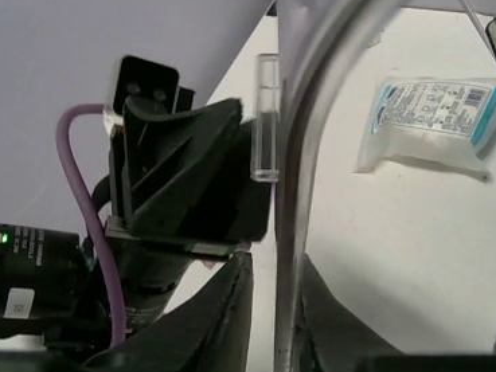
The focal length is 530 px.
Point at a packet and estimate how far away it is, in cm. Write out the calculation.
Location: (436, 122)
Endpoints: (430, 163), (435, 78)
Span in the image = sqrt((435 - 430)**2 + (163 - 78)**2) = 85 px
Real span ~ 8.1 cm
Distance from the camera = focal length * real span / span in the image = 530 * 8.1 / 85 = 50.5 cm
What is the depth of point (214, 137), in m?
0.237
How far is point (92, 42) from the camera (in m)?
0.752
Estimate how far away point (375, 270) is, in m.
0.503
